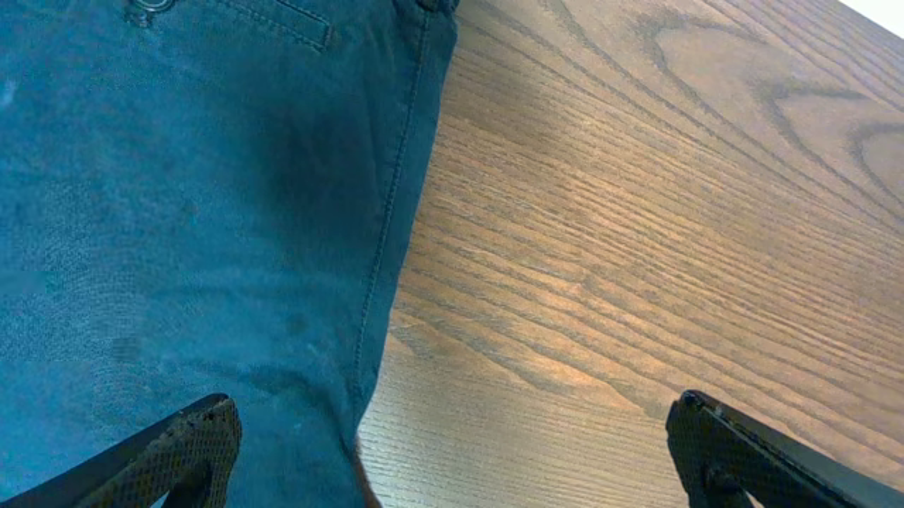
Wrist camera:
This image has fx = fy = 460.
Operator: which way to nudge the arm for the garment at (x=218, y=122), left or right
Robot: left
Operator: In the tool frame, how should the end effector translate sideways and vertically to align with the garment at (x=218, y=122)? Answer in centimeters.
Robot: left by 9.9, then up by 3.8
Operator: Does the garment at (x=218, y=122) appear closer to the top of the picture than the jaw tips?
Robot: yes
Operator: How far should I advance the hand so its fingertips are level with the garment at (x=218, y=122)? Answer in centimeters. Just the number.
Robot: 12.3
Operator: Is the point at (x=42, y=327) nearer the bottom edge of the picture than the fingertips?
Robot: no
